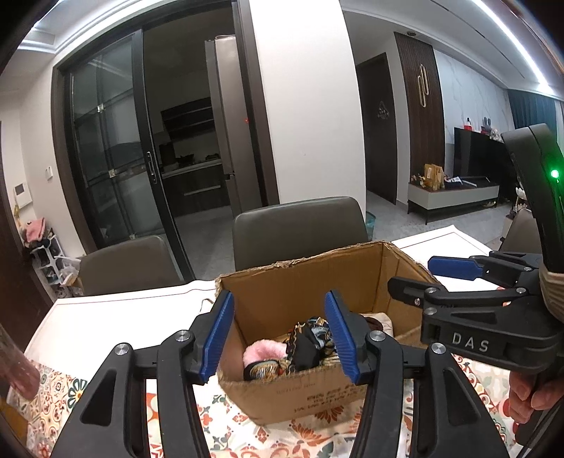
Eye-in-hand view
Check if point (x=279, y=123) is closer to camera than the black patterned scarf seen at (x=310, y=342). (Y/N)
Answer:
N
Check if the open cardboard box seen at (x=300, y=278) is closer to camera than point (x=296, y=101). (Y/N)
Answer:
Y
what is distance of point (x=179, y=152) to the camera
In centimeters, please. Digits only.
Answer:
299.8
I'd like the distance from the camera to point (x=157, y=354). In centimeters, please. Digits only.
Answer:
6.8
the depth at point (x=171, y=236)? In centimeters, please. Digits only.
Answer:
137.0
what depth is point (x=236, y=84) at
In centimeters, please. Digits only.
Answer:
108.5
